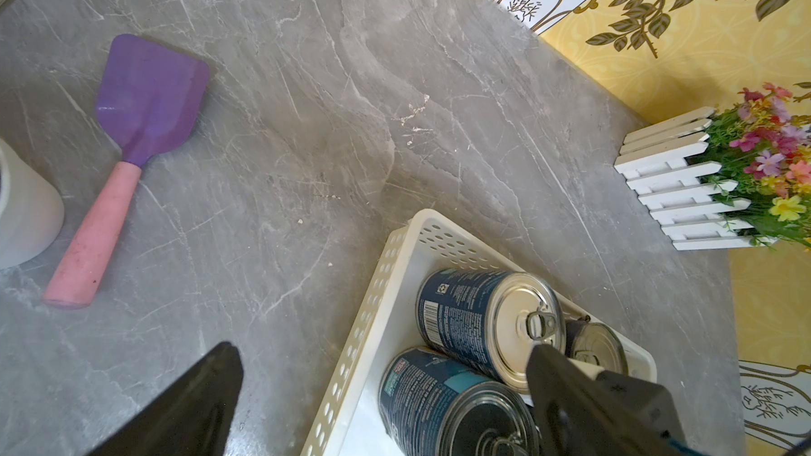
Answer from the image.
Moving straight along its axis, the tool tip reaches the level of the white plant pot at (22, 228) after 8.8 centimetres.
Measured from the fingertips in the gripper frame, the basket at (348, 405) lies 2.2 centimetres left, 13.2 centimetres down and 6.2 centimetres forward.
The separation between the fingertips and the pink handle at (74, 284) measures 23.1 centimetres.
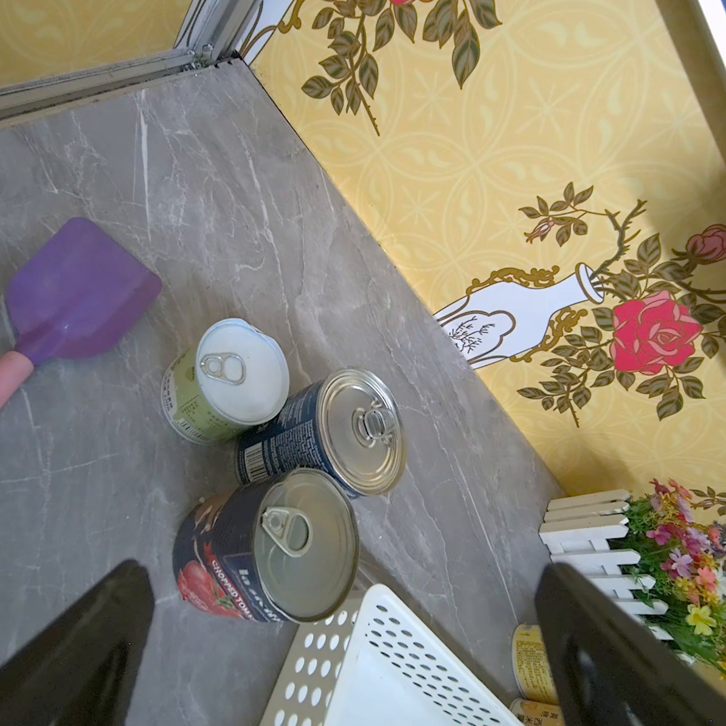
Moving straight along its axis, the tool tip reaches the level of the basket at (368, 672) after 13.0 centimetres.
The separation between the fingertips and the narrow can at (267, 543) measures 13.0 centimetres.
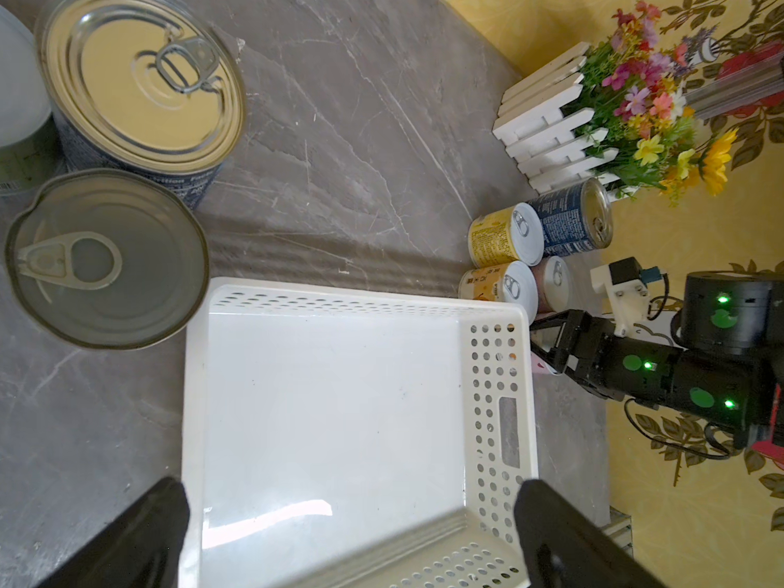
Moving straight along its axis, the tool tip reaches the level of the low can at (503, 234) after 34.8 centimetres.
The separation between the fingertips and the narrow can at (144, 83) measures 18.6 centimetres.
